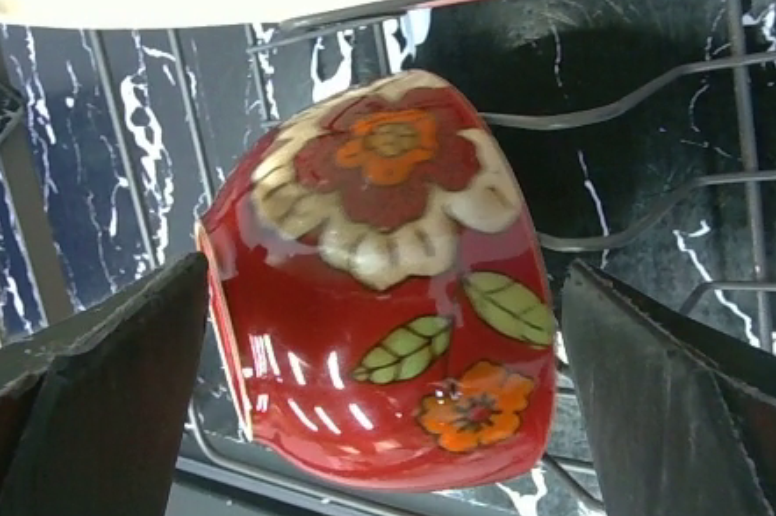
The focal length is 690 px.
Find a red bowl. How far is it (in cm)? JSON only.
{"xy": [381, 299], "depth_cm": 14.2}
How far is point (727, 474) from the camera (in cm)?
7.6
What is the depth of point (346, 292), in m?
0.144
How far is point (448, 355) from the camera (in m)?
0.142
